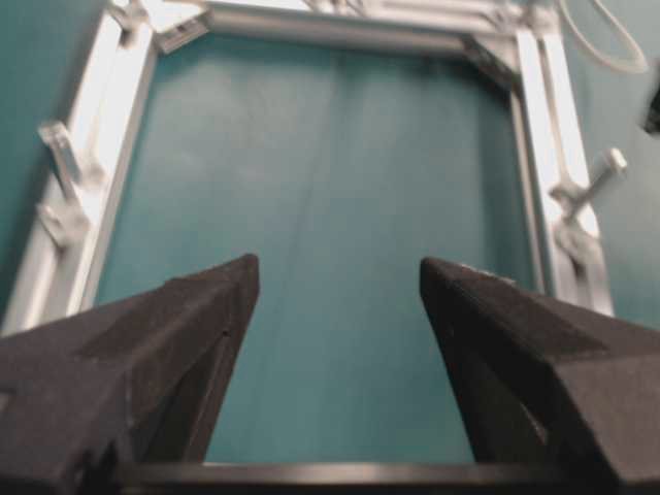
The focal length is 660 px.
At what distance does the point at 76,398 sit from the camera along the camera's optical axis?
72 millimetres

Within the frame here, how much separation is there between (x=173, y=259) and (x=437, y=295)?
0.25m

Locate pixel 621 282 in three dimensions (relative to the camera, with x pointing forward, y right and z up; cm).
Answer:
(39.1, 18.1, -2.3)

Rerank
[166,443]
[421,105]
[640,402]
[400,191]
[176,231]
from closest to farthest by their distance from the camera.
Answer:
[640,402]
[166,443]
[176,231]
[400,191]
[421,105]

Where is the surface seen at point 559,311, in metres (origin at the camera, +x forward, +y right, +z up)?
(0.101, 0.037, -0.011)

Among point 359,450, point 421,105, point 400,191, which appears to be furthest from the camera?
point 421,105

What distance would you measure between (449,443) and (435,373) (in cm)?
3.7

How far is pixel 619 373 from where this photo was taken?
0.252 feet

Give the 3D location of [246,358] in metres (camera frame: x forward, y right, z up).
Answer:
(0.342, -0.037, -0.060)

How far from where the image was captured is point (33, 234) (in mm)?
359

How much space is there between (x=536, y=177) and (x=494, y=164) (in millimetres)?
37

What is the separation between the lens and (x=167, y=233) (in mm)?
375

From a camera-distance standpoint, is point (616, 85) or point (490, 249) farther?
point (616, 85)

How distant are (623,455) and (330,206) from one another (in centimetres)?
33.5

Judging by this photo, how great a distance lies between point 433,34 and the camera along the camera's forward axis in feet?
1.51

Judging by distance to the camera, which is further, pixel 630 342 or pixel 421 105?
pixel 421 105

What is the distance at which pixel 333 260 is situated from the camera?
37.8 centimetres

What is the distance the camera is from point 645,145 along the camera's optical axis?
450 mm

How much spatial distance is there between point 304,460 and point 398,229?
0.481 ft

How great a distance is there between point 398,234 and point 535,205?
84 millimetres

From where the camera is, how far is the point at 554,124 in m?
0.42

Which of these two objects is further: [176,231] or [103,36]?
[103,36]

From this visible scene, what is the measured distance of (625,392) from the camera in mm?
74
